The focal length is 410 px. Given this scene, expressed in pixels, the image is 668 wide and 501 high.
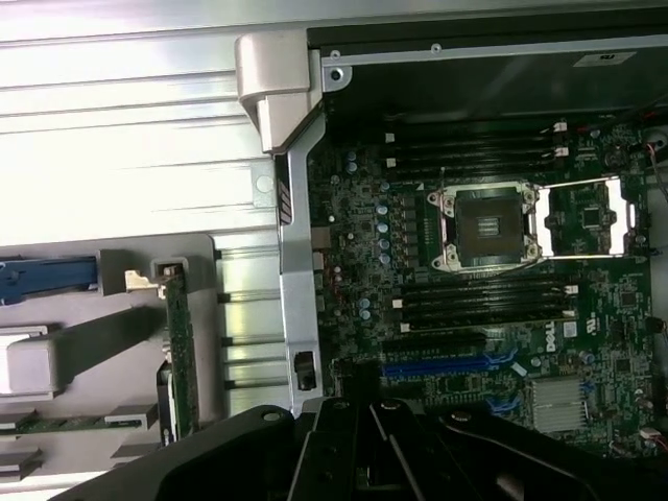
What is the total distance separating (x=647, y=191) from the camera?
355 mm

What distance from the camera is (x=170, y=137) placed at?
363mm

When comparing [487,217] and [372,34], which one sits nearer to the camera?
[372,34]

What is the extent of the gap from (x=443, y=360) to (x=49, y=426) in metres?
0.342

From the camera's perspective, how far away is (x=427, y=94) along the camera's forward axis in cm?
27.8

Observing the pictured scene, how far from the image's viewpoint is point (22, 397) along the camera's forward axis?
1.154 ft

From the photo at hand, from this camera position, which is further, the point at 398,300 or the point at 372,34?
the point at 398,300

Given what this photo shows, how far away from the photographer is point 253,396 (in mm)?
372

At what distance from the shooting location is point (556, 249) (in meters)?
0.350

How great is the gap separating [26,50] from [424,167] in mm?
365

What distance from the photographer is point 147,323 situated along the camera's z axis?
1.188ft

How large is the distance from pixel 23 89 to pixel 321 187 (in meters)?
0.282

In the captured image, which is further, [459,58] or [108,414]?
[108,414]

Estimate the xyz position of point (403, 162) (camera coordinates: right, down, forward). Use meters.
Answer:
(0.059, -0.079, 0.346)

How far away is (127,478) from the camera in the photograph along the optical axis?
0.076 meters

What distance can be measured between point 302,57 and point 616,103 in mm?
281

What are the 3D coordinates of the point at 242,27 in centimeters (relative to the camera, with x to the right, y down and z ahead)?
(-7.9, -20.0, 35.8)
